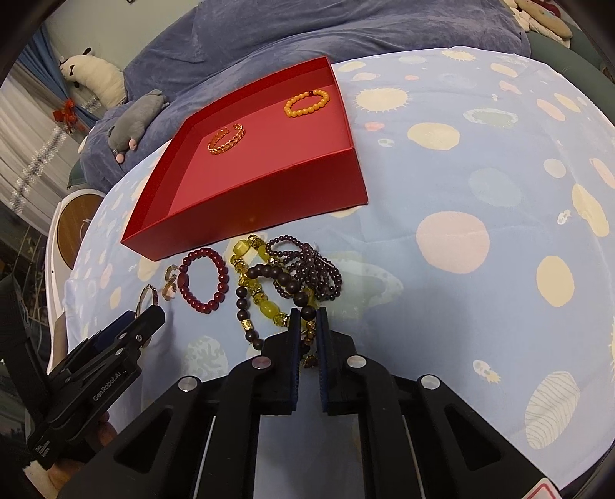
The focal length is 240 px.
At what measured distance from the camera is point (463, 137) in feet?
0.513

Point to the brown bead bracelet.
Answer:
[269, 273]

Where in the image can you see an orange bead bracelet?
(306,103)

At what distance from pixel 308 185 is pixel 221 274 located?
9.6cm

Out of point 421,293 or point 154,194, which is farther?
point 154,194

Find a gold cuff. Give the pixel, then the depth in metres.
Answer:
(227,139), 0.296 metres

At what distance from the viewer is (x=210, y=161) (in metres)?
0.282

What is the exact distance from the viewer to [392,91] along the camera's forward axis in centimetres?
21.9

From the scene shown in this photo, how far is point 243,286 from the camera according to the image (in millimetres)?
163

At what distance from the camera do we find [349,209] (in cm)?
16.5

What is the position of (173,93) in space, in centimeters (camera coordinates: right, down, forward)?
(-81.7, -99.7, 100.7)

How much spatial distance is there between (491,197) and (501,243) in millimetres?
37

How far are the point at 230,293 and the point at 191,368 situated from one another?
0.070 metres

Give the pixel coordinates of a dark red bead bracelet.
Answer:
(206, 280)

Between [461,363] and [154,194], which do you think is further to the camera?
[154,194]

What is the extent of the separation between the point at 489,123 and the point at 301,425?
29.3 cm

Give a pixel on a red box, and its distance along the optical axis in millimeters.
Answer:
(269,192), 149 millimeters

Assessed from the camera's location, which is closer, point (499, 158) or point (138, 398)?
point (499, 158)

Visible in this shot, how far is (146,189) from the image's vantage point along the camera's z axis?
0.763 ft

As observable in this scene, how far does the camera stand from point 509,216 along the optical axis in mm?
116

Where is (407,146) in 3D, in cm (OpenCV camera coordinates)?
(8.3, -9.4, 17.2)

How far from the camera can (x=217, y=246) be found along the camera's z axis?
0.200 m
